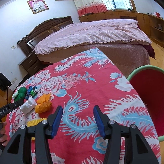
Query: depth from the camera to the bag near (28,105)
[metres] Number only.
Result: 0.202
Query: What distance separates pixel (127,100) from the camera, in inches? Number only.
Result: 5.6
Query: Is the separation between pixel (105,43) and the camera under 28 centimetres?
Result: nope
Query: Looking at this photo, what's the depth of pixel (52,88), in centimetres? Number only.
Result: 24.5
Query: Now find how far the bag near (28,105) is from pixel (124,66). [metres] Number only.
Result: 0.695
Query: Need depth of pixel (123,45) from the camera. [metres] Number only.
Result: 0.500
